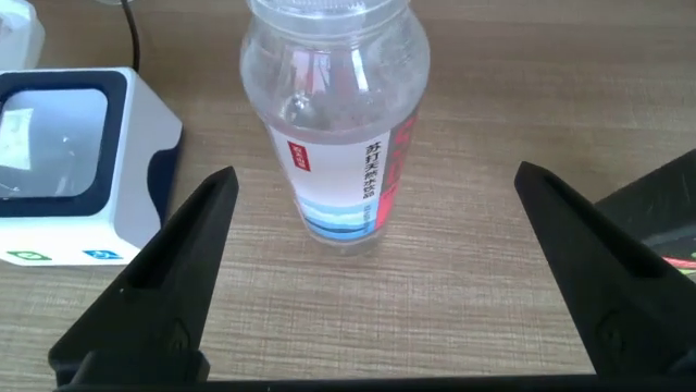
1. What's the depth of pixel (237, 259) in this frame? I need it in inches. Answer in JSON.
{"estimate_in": 9.2}
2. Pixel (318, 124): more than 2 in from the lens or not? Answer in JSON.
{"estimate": true}
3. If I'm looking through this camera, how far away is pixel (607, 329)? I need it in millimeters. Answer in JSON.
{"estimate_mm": 77}
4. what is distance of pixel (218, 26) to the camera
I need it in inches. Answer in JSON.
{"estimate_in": 12.6}
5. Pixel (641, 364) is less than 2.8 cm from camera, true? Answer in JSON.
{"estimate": false}
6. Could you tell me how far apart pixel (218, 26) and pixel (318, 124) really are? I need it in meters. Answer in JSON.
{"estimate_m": 0.285}
